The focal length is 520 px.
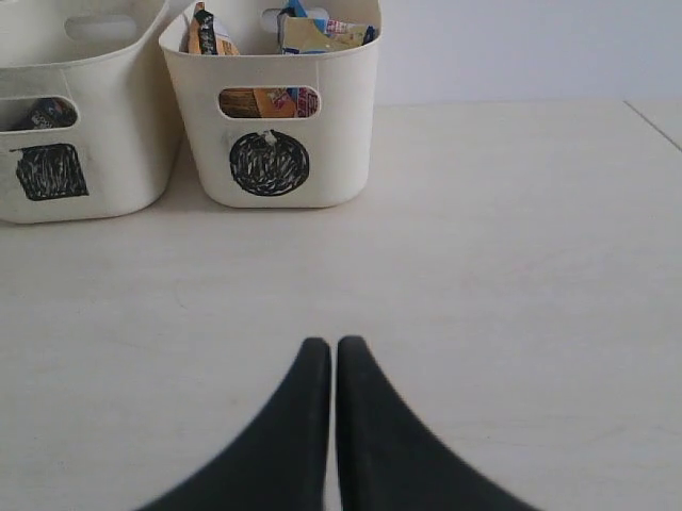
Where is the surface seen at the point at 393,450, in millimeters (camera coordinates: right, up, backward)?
(8, -30, -73)

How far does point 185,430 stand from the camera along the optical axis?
11.83 inches

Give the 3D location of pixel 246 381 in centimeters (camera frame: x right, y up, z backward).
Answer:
(-5.7, -9.3, -32.7)

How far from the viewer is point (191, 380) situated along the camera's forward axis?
329mm

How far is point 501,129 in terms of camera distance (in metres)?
0.60

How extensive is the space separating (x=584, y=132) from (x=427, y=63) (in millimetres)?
195

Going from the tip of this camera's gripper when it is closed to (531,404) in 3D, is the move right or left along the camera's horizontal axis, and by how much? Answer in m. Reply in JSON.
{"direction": "right", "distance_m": 0.112}

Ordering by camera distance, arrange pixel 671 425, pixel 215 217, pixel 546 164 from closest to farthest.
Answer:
pixel 671 425 < pixel 215 217 < pixel 546 164

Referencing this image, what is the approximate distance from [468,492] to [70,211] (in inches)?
18.52

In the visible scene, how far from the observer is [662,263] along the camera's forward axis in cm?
40.6

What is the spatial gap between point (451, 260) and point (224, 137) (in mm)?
208

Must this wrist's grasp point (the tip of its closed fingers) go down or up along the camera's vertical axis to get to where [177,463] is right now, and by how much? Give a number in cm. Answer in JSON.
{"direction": "down", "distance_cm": 9.2}

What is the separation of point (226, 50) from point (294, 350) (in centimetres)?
27.7

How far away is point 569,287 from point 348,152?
7.95 inches

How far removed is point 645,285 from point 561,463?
17.3cm

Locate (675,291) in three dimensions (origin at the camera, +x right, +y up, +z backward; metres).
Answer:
(0.242, -0.042, -0.382)

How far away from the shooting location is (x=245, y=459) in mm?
70

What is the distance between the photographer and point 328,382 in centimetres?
9.4

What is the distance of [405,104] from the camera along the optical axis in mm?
666

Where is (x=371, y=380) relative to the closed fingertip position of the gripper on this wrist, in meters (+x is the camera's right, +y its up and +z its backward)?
(0.006, 0.005, 0.026)

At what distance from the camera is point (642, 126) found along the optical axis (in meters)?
0.60

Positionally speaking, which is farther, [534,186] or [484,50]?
[484,50]

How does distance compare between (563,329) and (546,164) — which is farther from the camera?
(546,164)

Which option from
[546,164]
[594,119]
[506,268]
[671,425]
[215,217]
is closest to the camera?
[671,425]

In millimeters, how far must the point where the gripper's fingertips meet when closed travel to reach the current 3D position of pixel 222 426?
209

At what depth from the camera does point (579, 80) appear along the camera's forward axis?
643mm

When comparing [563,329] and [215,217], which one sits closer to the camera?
[563,329]
